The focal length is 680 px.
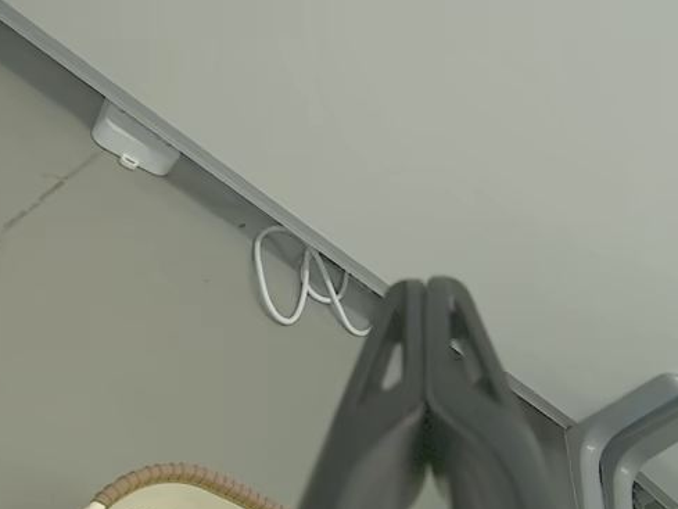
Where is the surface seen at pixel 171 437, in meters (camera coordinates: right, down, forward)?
(-0.149, 0.167, 0.646)

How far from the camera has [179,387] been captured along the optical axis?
0.685 metres

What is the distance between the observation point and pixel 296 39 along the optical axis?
0.693 m

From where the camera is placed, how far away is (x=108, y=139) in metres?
0.814

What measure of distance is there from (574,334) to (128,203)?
0.561 m

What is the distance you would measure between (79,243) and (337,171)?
0.273 metres

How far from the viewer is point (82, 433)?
1.970 feet

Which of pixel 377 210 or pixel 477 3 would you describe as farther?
pixel 377 210

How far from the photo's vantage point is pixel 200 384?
0.700 meters

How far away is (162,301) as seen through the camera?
735mm

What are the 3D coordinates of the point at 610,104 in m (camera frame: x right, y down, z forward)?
(0.278, -0.154, 0.663)

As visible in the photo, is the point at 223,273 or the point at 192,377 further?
the point at 223,273

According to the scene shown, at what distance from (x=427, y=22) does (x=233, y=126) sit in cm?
24.4

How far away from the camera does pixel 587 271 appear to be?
78.9 cm

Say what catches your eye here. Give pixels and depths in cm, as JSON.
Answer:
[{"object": "basket", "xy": [168, 480], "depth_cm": 44.3}]

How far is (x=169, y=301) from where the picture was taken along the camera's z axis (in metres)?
0.742

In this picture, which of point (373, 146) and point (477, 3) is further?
point (373, 146)

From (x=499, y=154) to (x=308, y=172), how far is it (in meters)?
0.217
